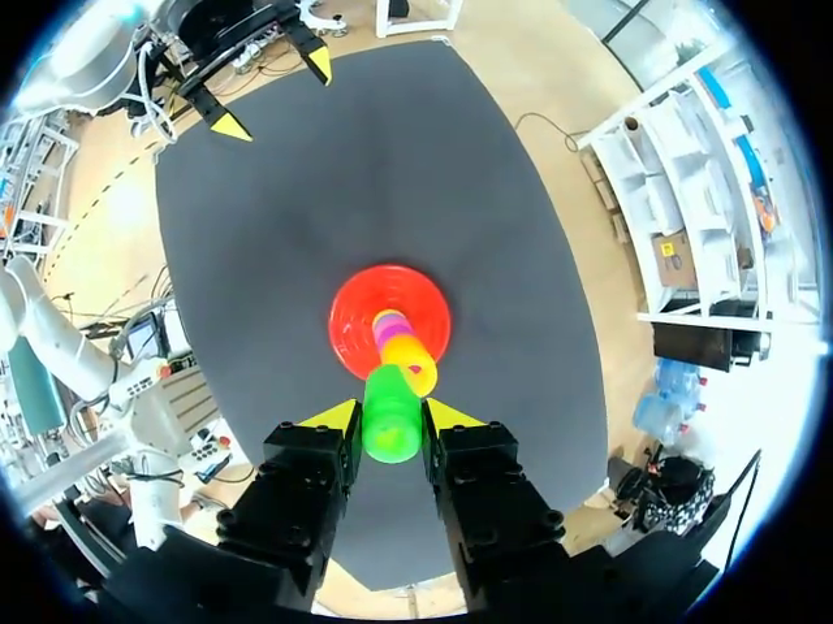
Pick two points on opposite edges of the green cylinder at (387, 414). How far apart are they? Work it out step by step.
Physical size ≈ 2.3 cm
Endpoints: (362, 414), (421, 414)
Apparent size = 421 − 362 = 59 px
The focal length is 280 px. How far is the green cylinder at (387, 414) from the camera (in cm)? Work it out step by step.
Depth = focal length × physical size ÷ apparent size = 280 × 2.3 ÷ 59 = 10.9 cm
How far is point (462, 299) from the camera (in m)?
0.401
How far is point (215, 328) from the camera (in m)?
0.368
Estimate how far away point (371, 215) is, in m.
0.385
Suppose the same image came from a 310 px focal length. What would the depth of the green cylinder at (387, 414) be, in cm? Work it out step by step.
Depth = focal length × physical size ÷ apparent size = 310 × 2.3 ÷ 59 = 12.1 cm
